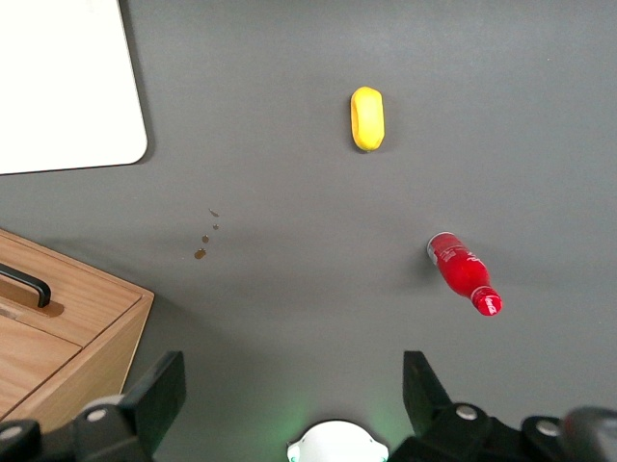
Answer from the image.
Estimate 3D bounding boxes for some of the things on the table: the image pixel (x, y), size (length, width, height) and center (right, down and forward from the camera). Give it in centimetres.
- red bottle: [462, 270]; [4.2, 4.2, 18.6]; [19.4, 4.2, 48.3] cm

